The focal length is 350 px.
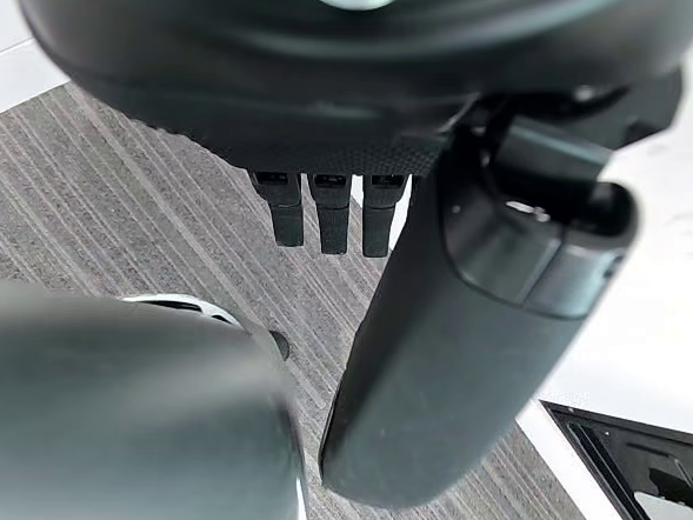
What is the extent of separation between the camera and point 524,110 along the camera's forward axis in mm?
46

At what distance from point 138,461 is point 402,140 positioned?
9.1 cm

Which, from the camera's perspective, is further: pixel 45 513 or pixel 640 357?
pixel 640 357

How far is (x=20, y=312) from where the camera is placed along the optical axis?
9.2 cm

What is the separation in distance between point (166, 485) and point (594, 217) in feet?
0.325

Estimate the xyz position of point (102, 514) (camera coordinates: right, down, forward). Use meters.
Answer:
(-0.049, 0.052, 0.070)

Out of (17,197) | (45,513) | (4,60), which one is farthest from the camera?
(17,197)

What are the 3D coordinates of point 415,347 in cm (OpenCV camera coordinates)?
(1.1, 1.4, 5.3)

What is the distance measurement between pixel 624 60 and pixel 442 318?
3.9 centimetres

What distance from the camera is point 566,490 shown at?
0.666m

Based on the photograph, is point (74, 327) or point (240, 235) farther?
point (240, 235)

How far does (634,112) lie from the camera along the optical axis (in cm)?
4.6

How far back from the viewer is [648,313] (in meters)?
0.315

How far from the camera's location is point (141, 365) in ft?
0.303

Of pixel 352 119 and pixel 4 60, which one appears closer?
pixel 352 119

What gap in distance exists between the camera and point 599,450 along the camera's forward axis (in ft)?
1.662

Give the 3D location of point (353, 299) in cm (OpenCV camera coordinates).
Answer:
(1.4, 7.1, 63.0)

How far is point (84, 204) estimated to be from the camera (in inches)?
21.95

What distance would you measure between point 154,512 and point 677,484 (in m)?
0.619

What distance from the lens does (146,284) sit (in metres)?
0.559

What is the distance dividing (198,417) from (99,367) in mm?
27

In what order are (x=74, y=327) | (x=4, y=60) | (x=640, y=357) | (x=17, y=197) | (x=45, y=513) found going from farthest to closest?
(x=17, y=197) > (x=4, y=60) > (x=640, y=357) > (x=74, y=327) > (x=45, y=513)

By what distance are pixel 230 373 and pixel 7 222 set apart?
632mm
